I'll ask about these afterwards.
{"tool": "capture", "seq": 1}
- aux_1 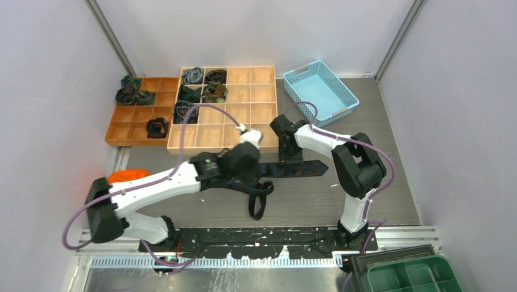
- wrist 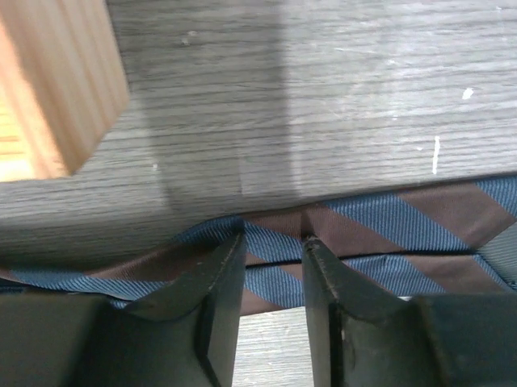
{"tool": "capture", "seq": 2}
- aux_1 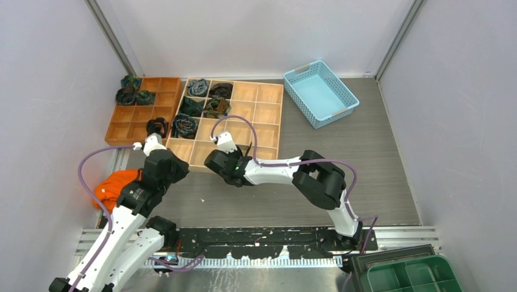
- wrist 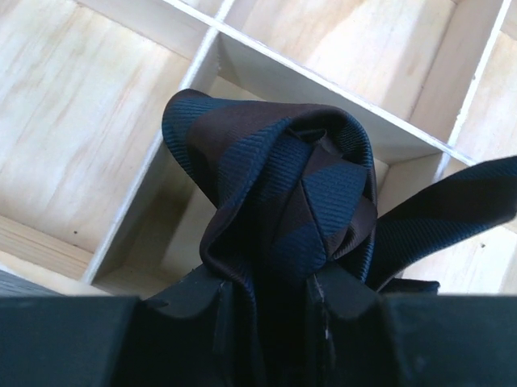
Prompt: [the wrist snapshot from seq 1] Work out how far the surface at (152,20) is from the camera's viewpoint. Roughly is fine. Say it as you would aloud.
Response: One hundred two millimetres.

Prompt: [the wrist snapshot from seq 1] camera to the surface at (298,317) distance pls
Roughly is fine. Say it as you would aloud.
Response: One hundred eighty-six millimetres.

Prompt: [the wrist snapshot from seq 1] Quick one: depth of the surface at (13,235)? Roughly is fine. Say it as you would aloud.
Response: One hundred forty-seven millimetres.

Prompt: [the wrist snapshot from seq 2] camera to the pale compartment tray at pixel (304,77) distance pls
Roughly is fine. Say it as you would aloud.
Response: One hundred thirty-eight millimetres.

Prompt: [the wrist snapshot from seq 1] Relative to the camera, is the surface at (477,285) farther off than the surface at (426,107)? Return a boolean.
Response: True

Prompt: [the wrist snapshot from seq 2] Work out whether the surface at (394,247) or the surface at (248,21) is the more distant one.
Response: The surface at (248,21).

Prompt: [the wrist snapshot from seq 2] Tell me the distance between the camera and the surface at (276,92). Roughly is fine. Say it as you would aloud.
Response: One hundred sixty-six millimetres.

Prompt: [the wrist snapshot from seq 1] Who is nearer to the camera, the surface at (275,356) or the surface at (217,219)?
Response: The surface at (217,219).

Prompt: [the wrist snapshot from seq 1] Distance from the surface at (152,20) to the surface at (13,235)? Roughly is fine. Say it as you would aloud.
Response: One hundred seven millimetres.

